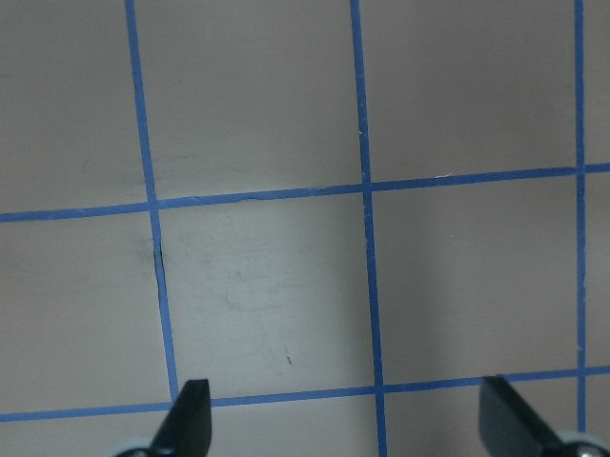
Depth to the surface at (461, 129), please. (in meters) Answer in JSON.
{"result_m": 0.489}
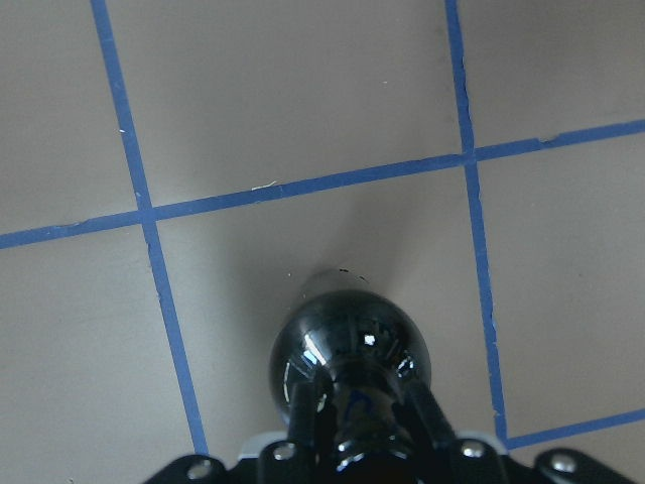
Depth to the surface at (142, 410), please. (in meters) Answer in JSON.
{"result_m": 0.360}
